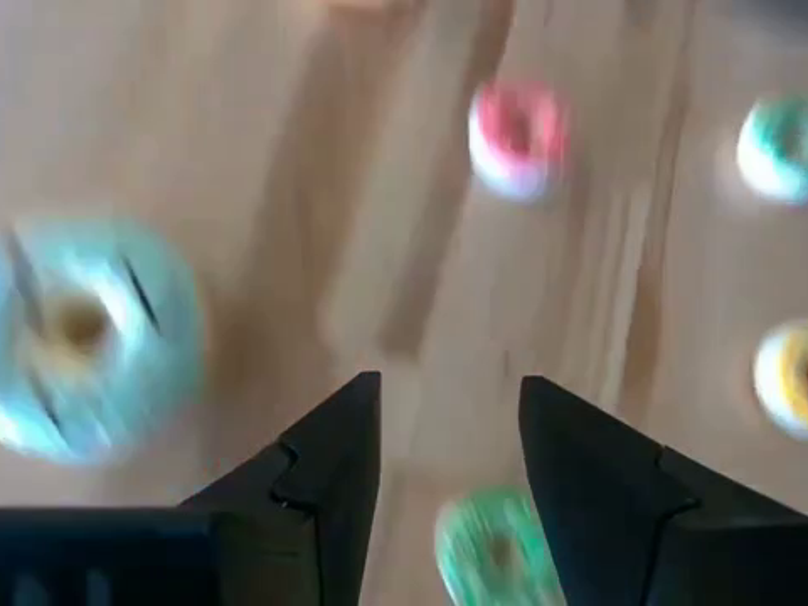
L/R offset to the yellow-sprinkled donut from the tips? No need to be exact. Right: 7 inches.
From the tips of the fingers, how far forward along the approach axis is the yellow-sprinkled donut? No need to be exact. 5 inches.
